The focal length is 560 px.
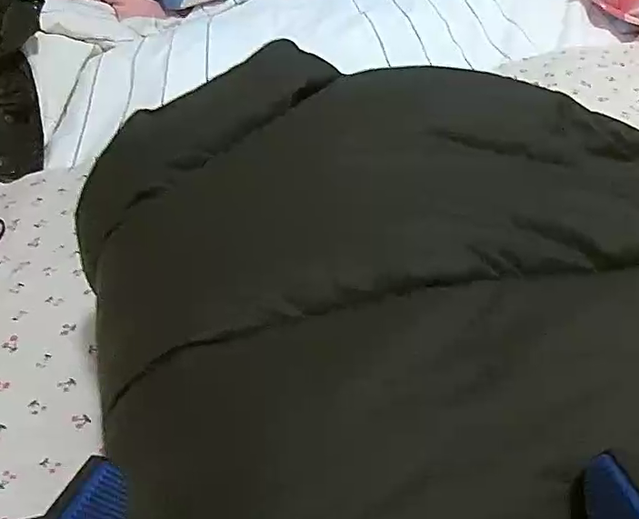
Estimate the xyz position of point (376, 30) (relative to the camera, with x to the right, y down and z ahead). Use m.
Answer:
(0.077, -0.327, 0.748)

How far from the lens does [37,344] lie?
1.193 feet

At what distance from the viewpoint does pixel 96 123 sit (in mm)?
652

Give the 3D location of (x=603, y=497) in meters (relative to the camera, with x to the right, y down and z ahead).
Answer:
(0.056, 0.046, 0.093)

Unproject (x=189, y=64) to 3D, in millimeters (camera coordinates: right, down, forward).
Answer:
(-176, -263, 711)

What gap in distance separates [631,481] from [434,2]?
836mm

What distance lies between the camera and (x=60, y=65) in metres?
0.704

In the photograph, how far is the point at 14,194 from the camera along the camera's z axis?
1.808 ft

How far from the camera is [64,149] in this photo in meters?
0.622

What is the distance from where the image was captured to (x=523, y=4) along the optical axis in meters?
0.790

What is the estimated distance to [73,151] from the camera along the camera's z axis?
0.619 meters

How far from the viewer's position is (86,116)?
26.05 inches

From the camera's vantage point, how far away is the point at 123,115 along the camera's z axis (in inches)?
26.01
